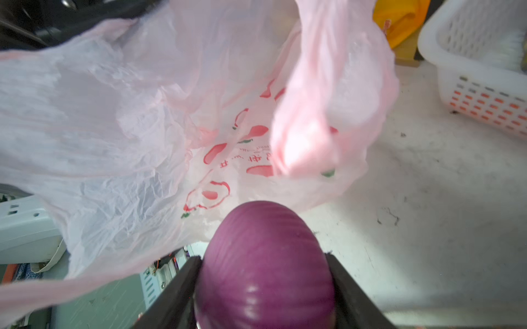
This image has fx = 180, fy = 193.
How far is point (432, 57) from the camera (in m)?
0.172
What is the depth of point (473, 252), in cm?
18.6
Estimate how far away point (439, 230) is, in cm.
20.3
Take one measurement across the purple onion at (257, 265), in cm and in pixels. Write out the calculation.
Physical span ≈ 5.3 cm
Edge pixels: (202, 265), (327, 265)
Span in pixels = 327 − 202 = 125 px
